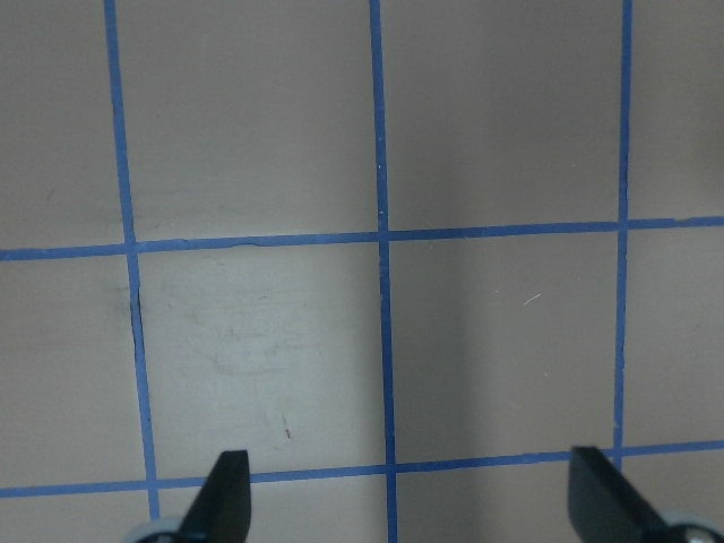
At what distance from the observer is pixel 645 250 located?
53.1 centimetres

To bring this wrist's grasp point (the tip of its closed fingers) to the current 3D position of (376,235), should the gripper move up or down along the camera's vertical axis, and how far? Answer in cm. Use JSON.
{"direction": "up", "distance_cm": 9.2}

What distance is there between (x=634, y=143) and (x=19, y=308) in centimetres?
61.7

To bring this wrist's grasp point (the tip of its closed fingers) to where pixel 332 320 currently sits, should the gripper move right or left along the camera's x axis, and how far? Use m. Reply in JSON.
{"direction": "left", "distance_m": 0.047}

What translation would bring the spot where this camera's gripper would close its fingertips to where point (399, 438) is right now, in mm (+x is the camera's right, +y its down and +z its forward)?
(22, 113, 376)

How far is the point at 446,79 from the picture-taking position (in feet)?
1.64

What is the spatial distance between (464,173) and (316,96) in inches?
6.29

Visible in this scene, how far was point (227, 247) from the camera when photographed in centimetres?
50.4

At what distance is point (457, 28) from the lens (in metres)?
0.49

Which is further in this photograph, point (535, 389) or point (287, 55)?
point (535, 389)

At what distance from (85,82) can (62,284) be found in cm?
19.0

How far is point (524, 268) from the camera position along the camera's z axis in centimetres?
52.5

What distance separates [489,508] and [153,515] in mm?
346

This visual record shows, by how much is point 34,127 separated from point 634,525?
0.55 meters

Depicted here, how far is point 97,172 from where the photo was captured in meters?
0.49

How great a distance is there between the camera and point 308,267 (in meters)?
0.51

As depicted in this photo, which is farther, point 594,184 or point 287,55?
point 594,184

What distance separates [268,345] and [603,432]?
0.36m

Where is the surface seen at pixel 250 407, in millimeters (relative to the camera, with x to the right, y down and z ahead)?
(-116, 137, 523)

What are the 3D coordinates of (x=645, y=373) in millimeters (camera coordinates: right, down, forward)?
(291, 108, 546)

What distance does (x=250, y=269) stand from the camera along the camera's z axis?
0.51 meters

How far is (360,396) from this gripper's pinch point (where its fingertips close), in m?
0.38

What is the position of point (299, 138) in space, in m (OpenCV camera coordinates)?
(-0.064, -0.125, 0.497)

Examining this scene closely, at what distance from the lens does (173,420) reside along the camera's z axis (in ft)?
1.70

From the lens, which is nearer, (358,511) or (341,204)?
(341,204)
